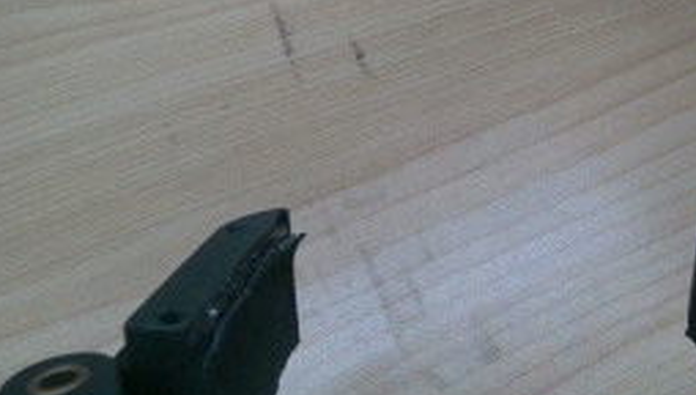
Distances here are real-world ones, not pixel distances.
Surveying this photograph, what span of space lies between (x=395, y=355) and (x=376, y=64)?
0.302ft

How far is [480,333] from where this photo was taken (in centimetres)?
15.5

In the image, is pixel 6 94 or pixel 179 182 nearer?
pixel 179 182

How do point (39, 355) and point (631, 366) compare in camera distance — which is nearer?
point (631, 366)

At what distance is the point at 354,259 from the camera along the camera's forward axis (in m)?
0.168

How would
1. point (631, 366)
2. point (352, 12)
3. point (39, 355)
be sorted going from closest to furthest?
point (631, 366) → point (39, 355) → point (352, 12)

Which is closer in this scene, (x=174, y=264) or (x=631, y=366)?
(x=631, y=366)

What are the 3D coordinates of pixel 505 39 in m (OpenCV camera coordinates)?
(0.052, -0.052, 0.191)

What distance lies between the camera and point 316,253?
6.71 inches

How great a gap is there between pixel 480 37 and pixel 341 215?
0.076 meters

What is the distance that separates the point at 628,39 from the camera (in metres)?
0.185

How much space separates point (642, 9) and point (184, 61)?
152 millimetres

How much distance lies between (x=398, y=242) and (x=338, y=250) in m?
0.017

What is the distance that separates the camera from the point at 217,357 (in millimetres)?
74

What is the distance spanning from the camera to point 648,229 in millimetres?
159

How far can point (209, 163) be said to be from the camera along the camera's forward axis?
0.187 meters

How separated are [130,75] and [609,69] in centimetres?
15.4

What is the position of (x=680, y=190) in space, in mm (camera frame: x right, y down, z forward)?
(98, -2, 163)

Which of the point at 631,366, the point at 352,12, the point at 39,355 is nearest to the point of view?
the point at 631,366

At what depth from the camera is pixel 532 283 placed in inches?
6.23

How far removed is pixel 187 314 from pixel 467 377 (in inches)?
3.89

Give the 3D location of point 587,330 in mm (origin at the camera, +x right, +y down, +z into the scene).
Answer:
(64, 36, 151)

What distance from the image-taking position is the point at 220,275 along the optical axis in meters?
0.081
